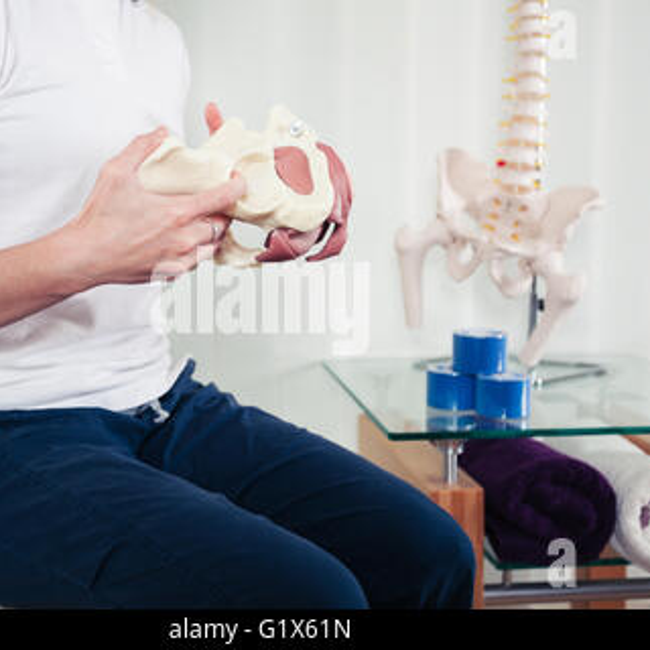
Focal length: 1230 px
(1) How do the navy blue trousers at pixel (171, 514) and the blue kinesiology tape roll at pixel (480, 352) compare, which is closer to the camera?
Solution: The navy blue trousers
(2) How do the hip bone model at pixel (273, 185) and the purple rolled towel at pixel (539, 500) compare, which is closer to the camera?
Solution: The hip bone model
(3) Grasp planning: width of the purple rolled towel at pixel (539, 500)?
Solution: 15.0 cm
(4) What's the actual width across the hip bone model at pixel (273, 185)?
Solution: 14.7 cm
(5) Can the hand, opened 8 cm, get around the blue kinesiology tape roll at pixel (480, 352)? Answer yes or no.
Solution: Yes
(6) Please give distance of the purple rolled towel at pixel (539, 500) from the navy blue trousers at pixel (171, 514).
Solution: 63.7 cm
